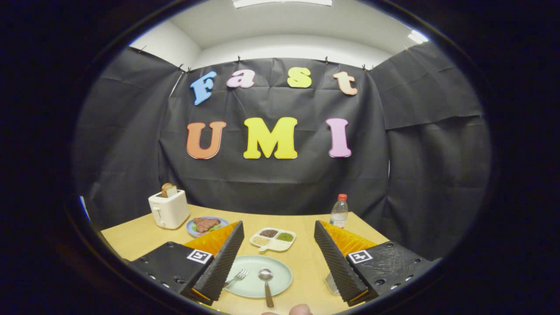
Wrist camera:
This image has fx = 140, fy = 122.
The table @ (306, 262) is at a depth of twelve inches.
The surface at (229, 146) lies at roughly thirty-five inches from the camera.
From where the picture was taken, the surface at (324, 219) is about twenty-five inches away.
